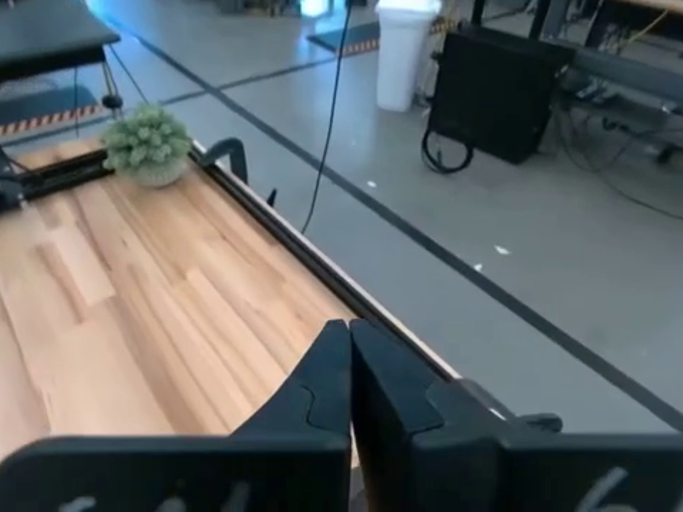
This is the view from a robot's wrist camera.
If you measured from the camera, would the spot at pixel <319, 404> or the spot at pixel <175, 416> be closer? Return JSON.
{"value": "spot at pixel <319, 404>"}

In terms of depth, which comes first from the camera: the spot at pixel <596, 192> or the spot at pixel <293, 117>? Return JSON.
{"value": "spot at pixel <596, 192>"}

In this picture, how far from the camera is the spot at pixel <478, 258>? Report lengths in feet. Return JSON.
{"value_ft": 7.0}

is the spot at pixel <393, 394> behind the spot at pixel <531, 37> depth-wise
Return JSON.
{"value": false}

